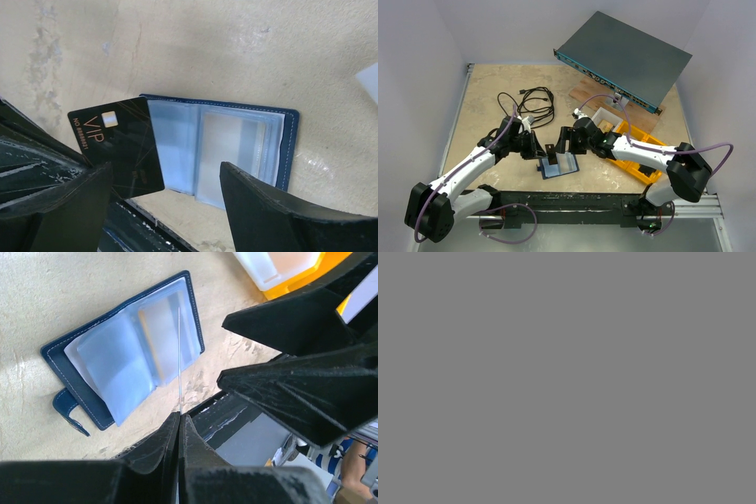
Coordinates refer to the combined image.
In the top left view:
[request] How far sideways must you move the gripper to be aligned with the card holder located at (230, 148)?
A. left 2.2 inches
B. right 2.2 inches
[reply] B
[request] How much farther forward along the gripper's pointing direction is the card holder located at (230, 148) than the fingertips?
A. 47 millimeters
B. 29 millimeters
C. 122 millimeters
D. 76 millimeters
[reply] A
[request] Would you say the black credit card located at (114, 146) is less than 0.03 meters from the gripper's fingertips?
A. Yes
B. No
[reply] B
